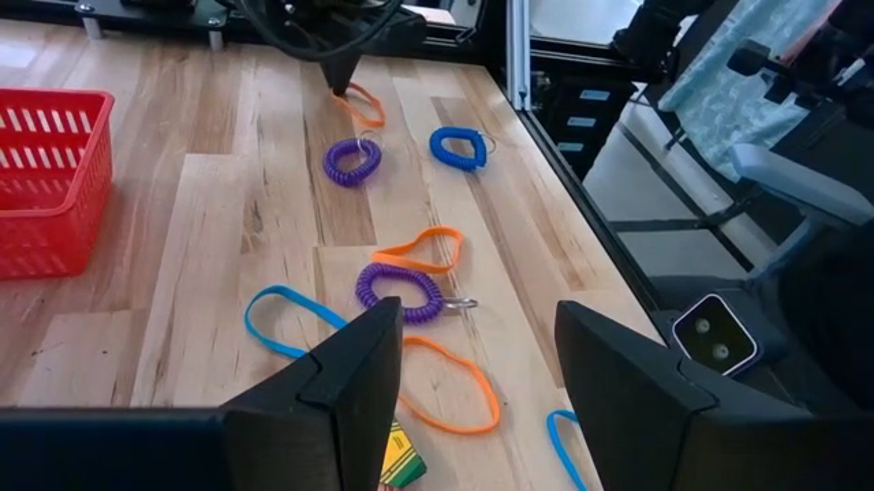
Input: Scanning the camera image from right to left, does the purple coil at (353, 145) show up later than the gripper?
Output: yes
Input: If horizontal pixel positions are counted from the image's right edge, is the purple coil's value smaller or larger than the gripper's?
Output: larger
